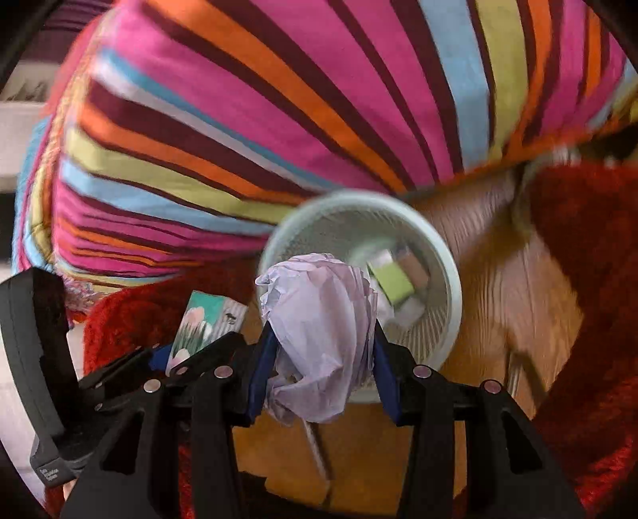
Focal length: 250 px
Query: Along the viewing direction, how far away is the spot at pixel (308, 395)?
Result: Approx. 8.5 centimeters
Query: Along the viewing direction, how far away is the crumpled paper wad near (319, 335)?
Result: Approx. 8.9 centimeters
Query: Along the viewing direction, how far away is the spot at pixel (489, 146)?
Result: Approx. 18.8 centimeters
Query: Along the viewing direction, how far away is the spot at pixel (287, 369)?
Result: Approx. 9.7 centimeters
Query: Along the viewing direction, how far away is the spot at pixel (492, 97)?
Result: Approx. 11.7 centimeters
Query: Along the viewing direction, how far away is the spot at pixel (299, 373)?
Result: Approx. 9.2 centimeters
